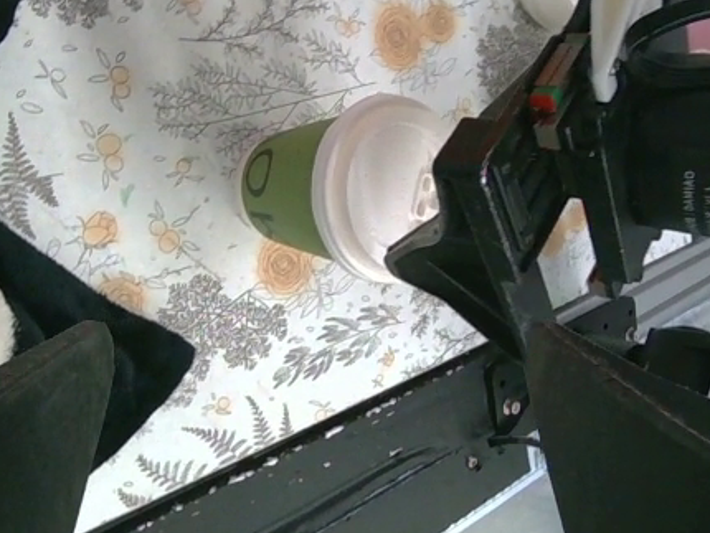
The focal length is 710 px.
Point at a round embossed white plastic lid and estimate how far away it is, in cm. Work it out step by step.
Pixel: (373, 185)
Edges: (363, 278), (389, 95)
Size in the image = sqrt((389 - 363)^2 + (278 - 95)^2) = 185 px
Actual size: about 8.6 cm
Distance = focal length * actual size / size in the image = 710 * 8.6 / 185 = 33.0 cm
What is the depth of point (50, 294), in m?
0.33
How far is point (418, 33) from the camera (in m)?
0.49
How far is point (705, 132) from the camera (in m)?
0.20
